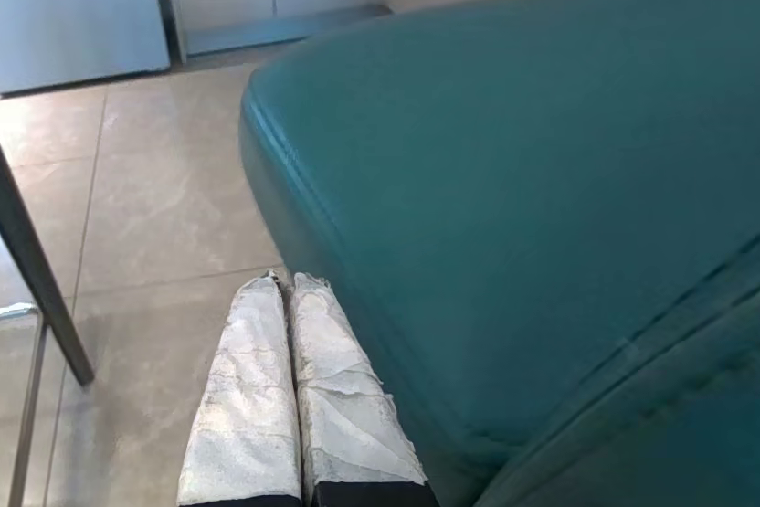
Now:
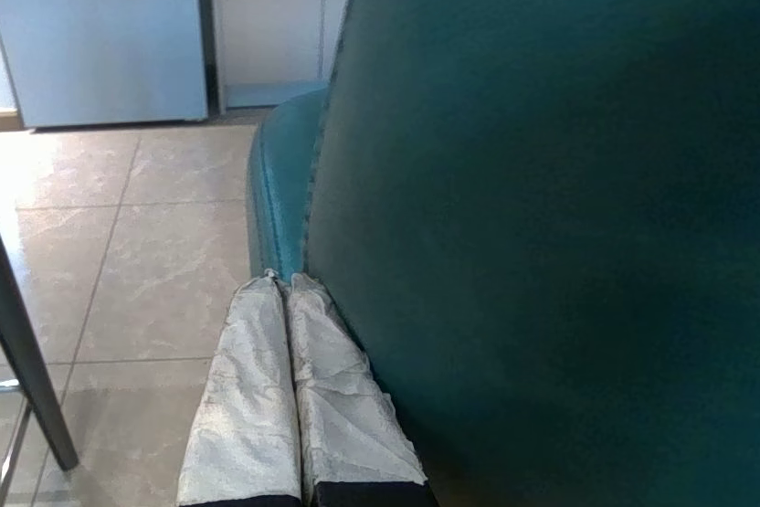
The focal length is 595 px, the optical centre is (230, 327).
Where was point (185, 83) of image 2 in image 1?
[145, 37]
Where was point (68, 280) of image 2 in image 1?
[58, 227]
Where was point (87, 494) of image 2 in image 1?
[106, 402]
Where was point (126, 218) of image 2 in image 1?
[105, 166]
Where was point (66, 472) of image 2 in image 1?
[84, 387]
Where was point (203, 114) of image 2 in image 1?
[165, 64]
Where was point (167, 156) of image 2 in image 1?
[136, 106]
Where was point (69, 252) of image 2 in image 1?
[55, 202]
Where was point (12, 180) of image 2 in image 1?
out of view
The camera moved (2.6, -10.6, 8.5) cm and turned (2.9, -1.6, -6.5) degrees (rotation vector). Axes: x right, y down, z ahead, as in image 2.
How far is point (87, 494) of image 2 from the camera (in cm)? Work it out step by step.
Same point in image 1: (106, 402)
Lens distortion: small
With the camera's turn undone = (106, 402) rotated by (-2.9, 1.6, 6.5) degrees = (113, 419)
Parallax in y = 419 - 494 = -75 px
Pixels from centre = 419 - 327 = 92 px
Depth = (focal length * move down - pixels from centre * move ahead) / parallax = (595 * (-10.6) - 92 * 8.5) / (-75) = (-6307 - 782) / (-75) = -7089 / (-75) = 94.5 cm
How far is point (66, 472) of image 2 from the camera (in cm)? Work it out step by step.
Same point in image 1: (84, 387)
Lens distortion: small
With the camera's turn undone = (84, 387) rotated by (-2.9, 1.6, 6.5) degrees = (93, 401)
Parallax in y = 401 - 472 = -71 px
Pixels from centre = 401 - 327 = 74 px
Depth = (focal length * move down - pixels from centre * move ahead) / parallax = (595 * (-10.6) - 74 * 8.5) / (-71) = (-6307 - 629) / (-71) = -6936 / (-71) = 97.7 cm
